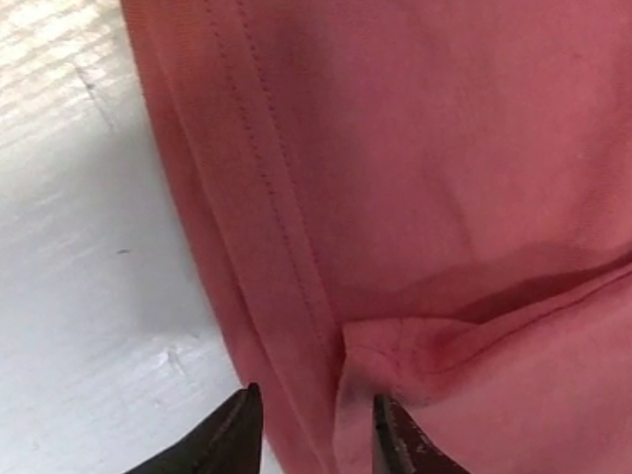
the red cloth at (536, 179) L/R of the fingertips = Right
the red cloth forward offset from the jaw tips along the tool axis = 5.7 cm
